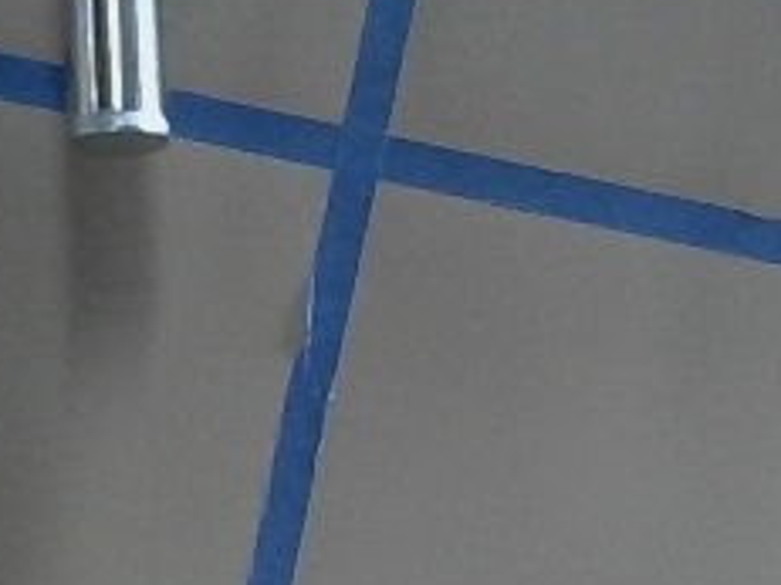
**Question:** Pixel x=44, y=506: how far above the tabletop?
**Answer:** Roughly 0.000 metres

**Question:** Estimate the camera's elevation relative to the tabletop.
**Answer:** Roughly 0.346 metres

